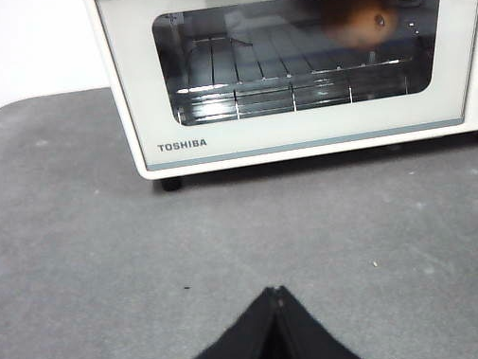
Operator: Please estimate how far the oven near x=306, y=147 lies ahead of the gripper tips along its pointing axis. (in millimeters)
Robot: 273 mm along the approach axis.
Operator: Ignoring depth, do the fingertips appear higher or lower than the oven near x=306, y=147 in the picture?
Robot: In the picture, the fingertips appear lower than the oven near x=306, y=147.
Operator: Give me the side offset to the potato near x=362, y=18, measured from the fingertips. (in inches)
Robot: For the potato near x=362, y=18: 2.7 in right.
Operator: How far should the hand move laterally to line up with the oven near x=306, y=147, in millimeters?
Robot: From here, 27 mm right.
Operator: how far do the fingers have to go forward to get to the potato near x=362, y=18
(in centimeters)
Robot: Around 26.6 cm forward.
